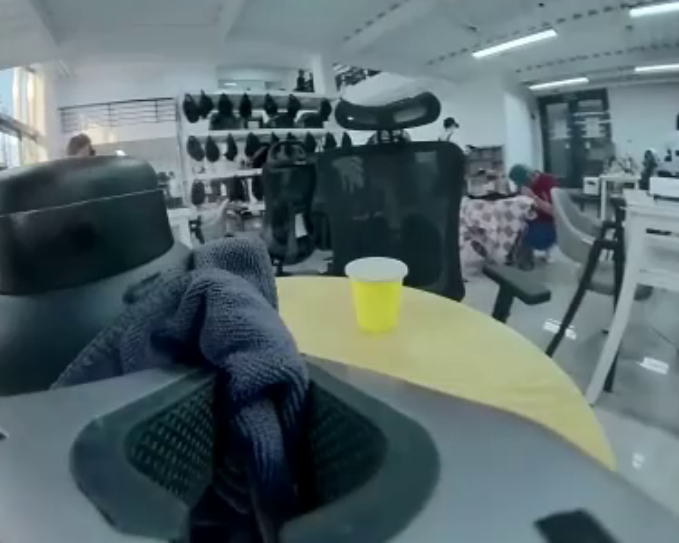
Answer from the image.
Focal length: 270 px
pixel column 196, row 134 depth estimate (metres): 2.1
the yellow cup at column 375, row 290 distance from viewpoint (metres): 0.3
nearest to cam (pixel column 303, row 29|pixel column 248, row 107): pixel column 248, row 107
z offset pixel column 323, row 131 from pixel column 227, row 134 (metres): 0.7
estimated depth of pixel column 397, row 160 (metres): 0.9
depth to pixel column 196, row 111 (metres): 2.0
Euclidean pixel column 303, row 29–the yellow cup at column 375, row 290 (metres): 3.9
